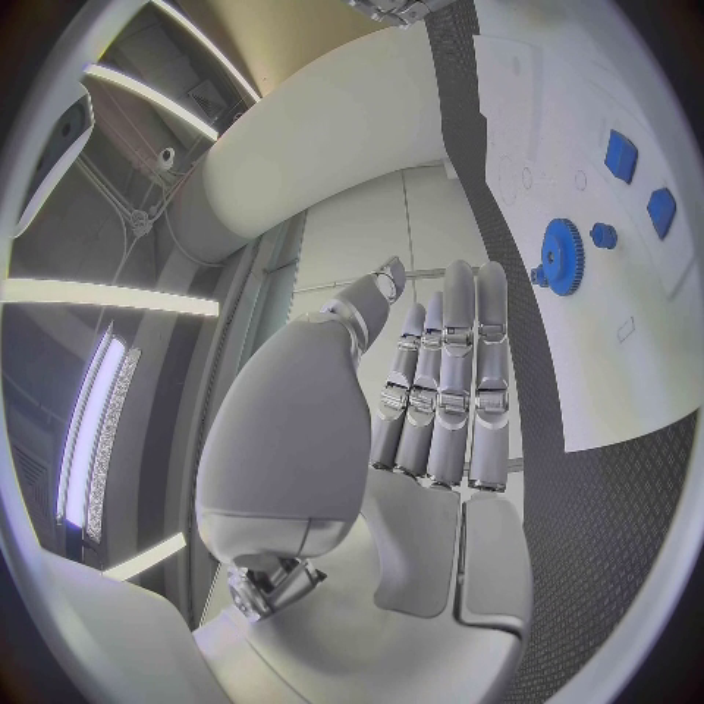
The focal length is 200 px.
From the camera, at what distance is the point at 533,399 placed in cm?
23.5

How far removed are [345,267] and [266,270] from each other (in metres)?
1.092

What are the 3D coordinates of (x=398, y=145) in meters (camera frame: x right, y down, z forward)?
(0.249, -0.964, 0.902)

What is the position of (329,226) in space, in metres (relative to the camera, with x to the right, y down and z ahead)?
(-0.200, -0.793, 1.423)

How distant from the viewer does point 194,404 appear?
1535mm

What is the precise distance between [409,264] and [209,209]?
5.326 ft

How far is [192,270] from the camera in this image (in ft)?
5.184

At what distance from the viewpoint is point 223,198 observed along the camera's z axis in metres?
1.172

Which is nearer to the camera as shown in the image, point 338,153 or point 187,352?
point 338,153

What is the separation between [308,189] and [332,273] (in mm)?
500

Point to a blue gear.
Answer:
(559,254)

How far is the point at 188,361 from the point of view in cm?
171.6

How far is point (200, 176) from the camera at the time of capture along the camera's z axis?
1016mm

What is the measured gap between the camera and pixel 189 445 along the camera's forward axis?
147.8 cm

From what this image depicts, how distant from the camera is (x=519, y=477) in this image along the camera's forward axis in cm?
70.0

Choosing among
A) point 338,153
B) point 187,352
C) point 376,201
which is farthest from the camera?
point 187,352

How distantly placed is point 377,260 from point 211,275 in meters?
1.834

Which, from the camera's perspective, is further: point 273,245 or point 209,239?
point 273,245
